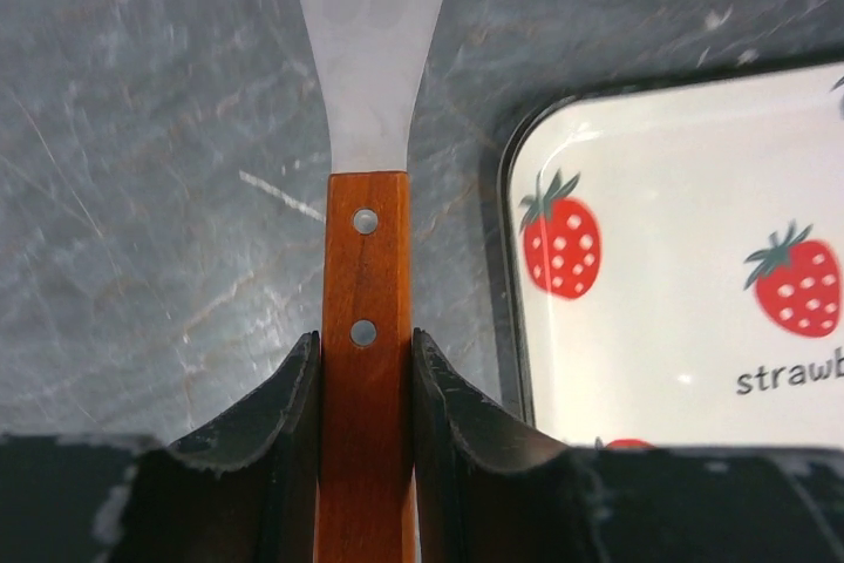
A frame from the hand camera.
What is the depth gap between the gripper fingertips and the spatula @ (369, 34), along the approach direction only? 0.063 m
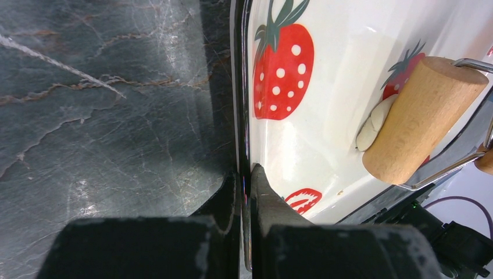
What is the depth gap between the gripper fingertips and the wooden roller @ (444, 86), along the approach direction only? 0.044 m
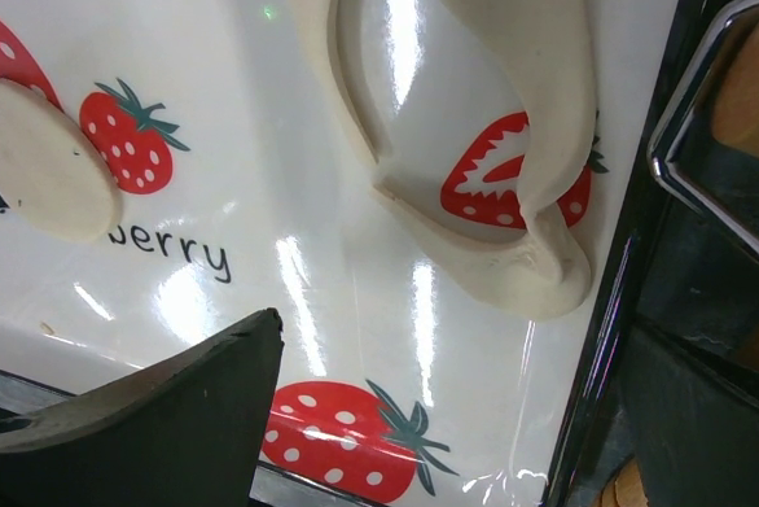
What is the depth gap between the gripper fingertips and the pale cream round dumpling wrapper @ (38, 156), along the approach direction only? 0.058 m
